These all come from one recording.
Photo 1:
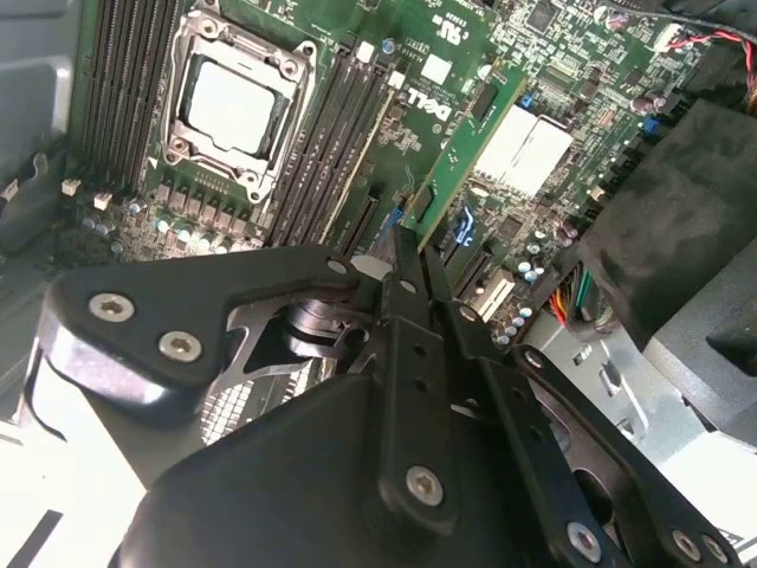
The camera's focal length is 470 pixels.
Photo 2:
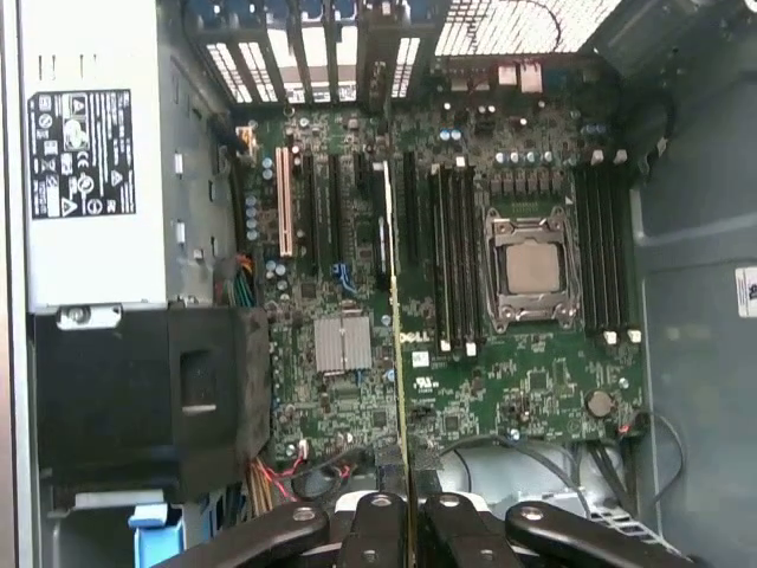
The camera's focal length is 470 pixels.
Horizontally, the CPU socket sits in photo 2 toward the right.
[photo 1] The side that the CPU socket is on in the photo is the left.
